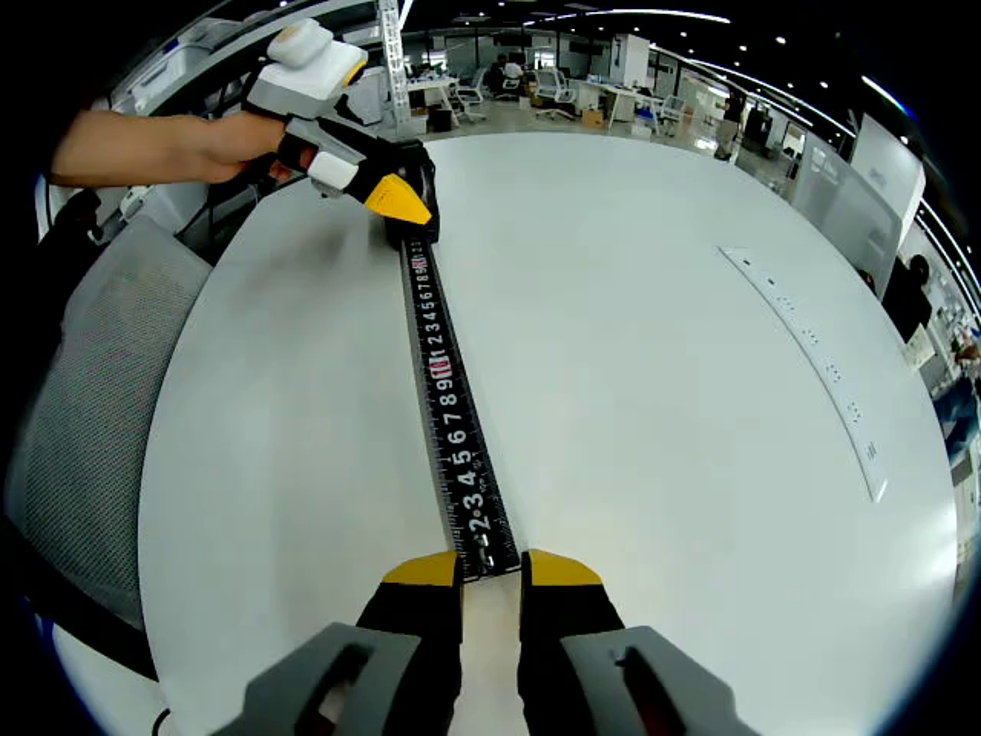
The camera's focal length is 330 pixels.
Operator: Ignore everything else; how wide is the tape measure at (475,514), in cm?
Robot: 2.4
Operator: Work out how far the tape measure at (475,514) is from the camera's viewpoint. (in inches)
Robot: 4.5
